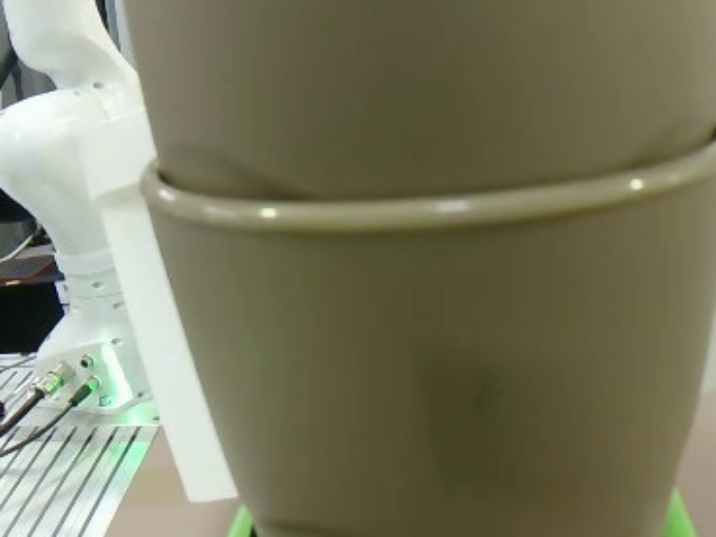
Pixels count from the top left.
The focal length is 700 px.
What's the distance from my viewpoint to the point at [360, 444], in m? Roughly 0.075 meters.
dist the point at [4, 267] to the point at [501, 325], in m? Roughly 2.811 meters.
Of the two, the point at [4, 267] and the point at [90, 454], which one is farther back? The point at [4, 267].
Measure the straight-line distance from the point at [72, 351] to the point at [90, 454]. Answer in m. Roughly 0.141 meters.
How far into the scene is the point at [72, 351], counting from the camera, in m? Roughly 0.845 meters.
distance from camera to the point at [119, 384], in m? Roughly 0.843 meters.
